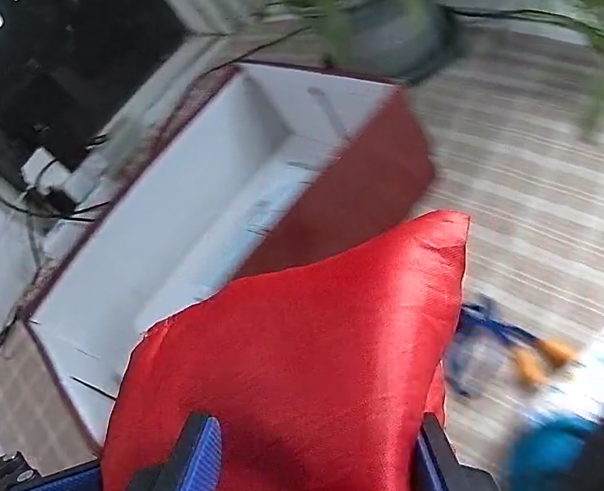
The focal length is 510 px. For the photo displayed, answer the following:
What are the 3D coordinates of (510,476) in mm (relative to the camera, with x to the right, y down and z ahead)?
(111, 120, 233)

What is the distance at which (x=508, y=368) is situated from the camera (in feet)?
0.946

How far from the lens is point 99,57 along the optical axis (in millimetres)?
666

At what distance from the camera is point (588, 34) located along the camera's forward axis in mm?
319

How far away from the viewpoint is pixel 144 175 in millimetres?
431

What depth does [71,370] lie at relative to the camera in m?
0.363

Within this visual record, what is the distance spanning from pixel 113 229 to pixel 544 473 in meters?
0.379

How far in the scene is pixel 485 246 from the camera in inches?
13.59

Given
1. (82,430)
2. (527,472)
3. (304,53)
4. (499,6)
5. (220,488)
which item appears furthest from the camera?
(304,53)

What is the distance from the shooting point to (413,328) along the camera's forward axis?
117 millimetres

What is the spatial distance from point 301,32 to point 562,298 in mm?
505

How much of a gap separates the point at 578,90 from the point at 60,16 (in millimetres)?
638

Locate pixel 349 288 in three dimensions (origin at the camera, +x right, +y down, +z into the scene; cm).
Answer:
(1.2, 1.0, 12.4)

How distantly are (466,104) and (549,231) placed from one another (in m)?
0.161

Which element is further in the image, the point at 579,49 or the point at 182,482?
the point at 579,49

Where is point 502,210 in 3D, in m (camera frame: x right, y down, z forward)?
(0.147, -0.028, 0.355)

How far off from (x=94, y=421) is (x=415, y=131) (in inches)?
11.84

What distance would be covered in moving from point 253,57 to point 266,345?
61.5 cm

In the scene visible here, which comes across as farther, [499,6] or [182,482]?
[499,6]

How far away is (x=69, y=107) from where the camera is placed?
2.154 ft

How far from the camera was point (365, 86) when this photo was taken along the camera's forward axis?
0.354 meters

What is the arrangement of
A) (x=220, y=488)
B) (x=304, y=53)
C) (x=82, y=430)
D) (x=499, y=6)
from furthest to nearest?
(x=304, y=53) → (x=499, y=6) → (x=82, y=430) → (x=220, y=488)

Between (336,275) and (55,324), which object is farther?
(55,324)
